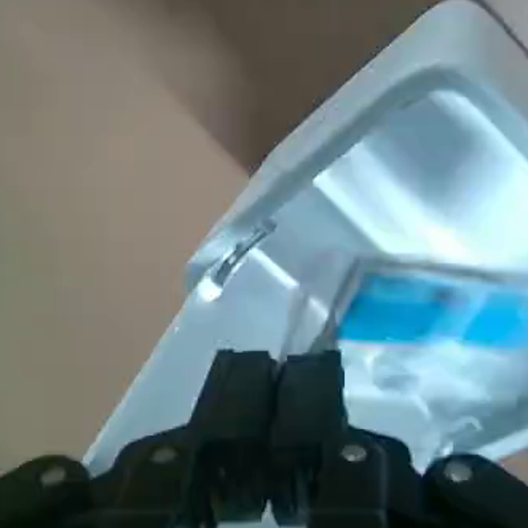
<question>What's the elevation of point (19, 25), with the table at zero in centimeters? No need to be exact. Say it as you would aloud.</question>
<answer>zero centimetres</answer>
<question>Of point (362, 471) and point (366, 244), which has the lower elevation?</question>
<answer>point (366, 244)</answer>
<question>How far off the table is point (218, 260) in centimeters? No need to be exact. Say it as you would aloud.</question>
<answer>twelve centimetres</answer>
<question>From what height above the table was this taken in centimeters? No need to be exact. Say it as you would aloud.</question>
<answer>twenty-nine centimetres</answer>
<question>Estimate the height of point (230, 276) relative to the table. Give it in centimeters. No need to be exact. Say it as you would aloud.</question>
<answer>twelve centimetres</answer>
